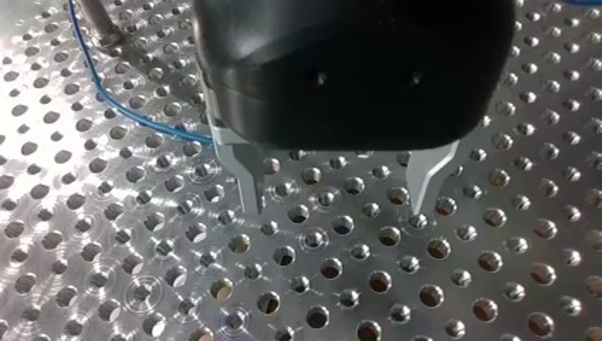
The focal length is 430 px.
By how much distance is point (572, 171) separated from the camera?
7.54 inches

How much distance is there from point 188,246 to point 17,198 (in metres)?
0.088

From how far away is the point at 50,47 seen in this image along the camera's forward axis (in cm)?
25.2

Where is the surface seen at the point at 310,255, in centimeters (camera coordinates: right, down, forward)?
(0.2, 3.0, 18.0)

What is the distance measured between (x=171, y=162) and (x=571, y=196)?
0.180 metres

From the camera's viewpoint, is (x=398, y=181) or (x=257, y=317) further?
(x=398, y=181)

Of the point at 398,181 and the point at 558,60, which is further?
the point at 558,60

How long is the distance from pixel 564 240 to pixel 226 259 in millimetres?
139

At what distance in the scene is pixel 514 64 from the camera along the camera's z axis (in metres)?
0.224

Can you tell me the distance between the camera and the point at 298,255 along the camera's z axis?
0.591ft

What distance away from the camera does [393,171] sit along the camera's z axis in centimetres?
19.7

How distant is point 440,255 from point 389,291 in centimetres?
2.8

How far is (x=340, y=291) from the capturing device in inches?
6.74

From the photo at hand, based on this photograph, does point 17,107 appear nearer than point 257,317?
No

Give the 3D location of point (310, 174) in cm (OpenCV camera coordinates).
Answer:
(0.2, -0.5, 20.1)

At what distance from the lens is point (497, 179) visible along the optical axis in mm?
192

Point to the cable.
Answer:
(129,115)

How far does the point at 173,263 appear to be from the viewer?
0.181 m
